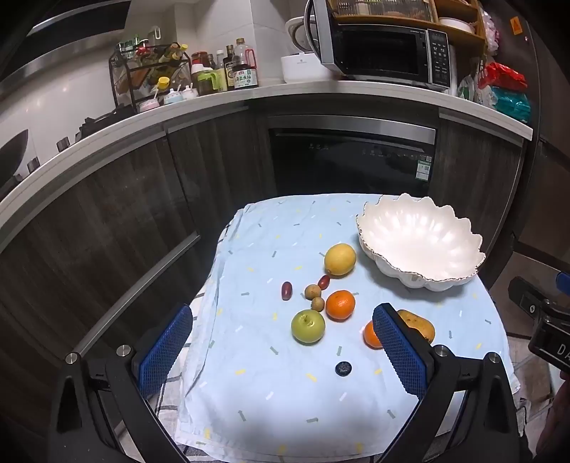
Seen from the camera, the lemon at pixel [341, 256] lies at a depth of 368 mm.
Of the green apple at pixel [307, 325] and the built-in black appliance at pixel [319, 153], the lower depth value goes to the green apple.
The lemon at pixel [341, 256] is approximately 57 mm in width.
